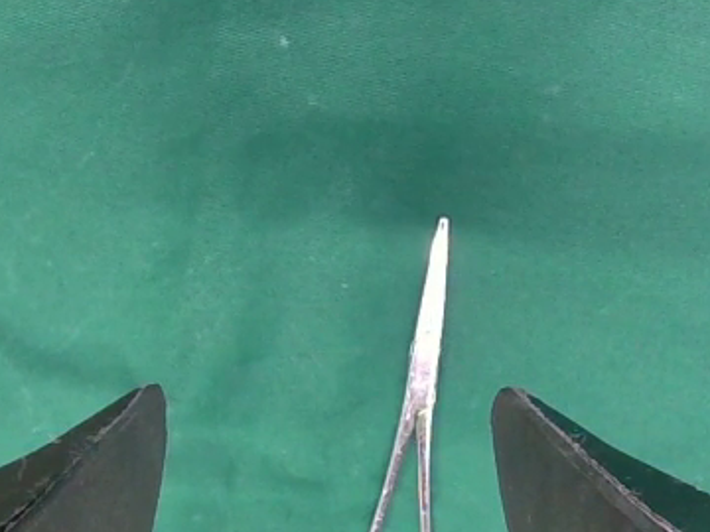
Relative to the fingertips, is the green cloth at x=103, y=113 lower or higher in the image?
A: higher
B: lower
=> A
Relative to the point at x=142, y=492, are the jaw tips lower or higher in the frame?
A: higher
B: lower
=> A
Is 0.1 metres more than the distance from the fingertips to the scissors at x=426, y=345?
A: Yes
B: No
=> A
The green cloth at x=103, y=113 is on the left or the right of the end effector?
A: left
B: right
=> A
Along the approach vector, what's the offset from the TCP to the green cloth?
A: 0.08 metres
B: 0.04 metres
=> A
